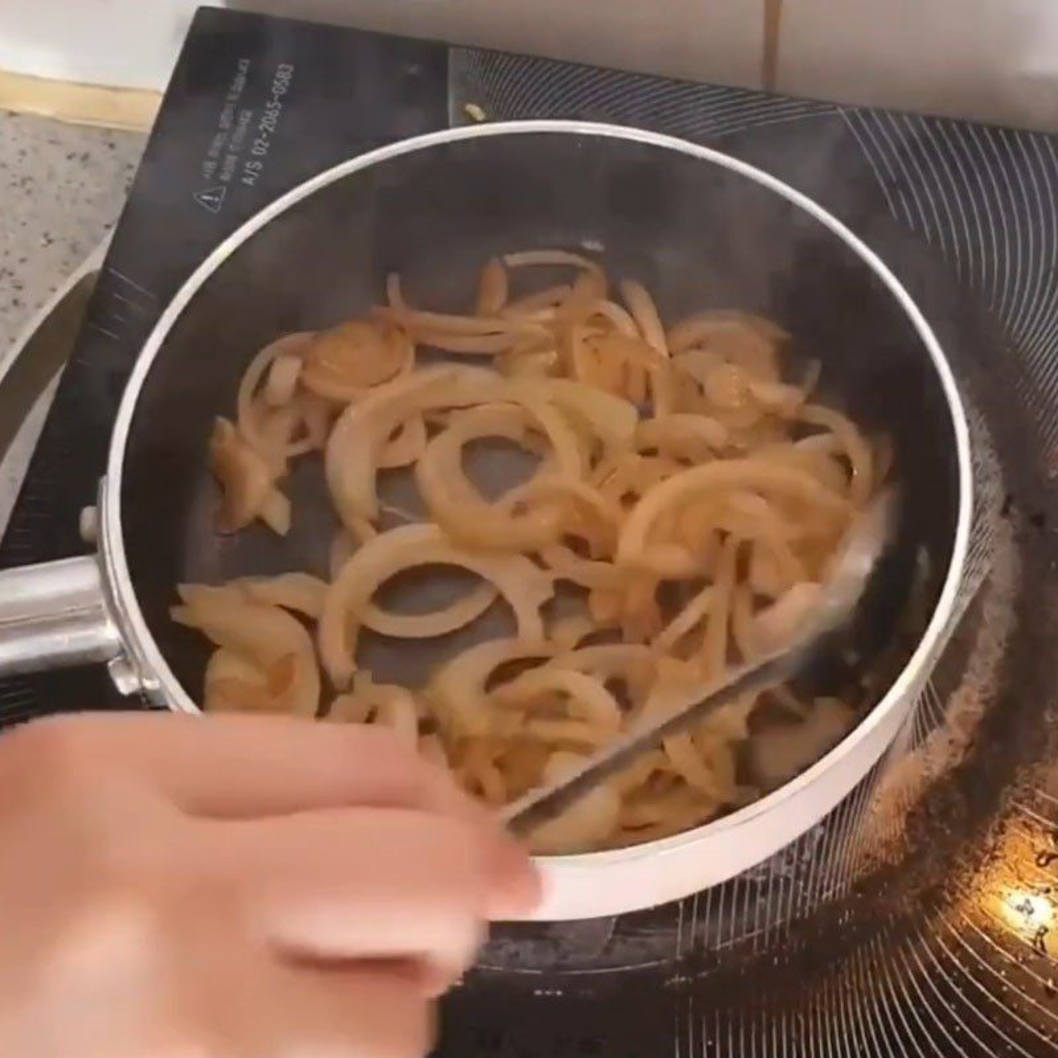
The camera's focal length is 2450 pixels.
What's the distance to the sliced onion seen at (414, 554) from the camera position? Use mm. 726
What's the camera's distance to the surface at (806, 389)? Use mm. 752
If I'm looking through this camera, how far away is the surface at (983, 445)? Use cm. 72.4
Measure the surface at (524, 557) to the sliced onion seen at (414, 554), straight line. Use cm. 3.3
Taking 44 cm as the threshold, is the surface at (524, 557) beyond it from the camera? yes
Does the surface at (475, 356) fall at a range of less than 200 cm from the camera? yes
